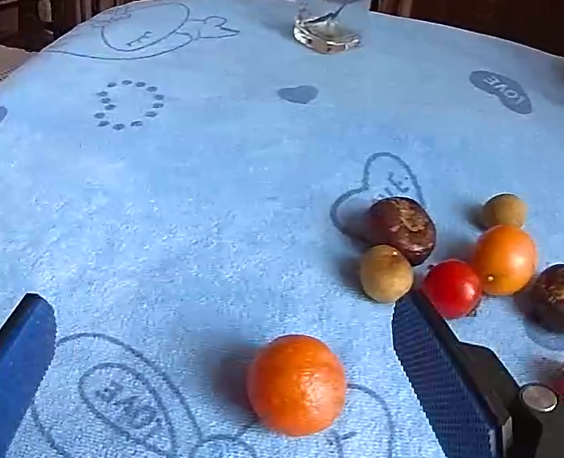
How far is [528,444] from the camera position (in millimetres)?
68

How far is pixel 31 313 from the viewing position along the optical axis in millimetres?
97

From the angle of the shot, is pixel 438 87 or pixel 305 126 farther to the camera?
pixel 438 87

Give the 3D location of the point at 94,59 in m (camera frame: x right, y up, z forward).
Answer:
(-0.154, 0.139, 0.374)

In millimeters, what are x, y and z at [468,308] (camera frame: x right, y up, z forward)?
(91, -40, 230)

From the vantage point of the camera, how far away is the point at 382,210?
10.31 inches

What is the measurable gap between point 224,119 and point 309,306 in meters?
0.161

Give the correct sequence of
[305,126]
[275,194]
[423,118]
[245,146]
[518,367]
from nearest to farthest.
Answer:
[518,367], [275,194], [245,146], [305,126], [423,118]

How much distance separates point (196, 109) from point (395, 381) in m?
0.231

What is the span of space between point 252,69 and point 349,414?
0.298m

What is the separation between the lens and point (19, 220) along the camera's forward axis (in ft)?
0.793

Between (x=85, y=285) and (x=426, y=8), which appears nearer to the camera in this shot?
(x=85, y=285)

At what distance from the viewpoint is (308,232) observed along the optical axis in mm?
273

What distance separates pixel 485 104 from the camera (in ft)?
1.344

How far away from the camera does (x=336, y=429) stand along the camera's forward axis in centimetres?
19.2

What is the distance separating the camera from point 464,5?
182.0 centimetres

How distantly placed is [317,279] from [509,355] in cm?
10.7

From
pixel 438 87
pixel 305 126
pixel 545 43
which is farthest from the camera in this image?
pixel 545 43

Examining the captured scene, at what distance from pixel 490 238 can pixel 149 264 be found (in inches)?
6.90

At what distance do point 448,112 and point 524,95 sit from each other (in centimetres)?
11.9

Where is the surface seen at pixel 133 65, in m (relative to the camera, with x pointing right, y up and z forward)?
(-0.120, 0.132, 0.376)

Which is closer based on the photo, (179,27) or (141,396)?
(141,396)

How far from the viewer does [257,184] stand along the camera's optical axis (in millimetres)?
295
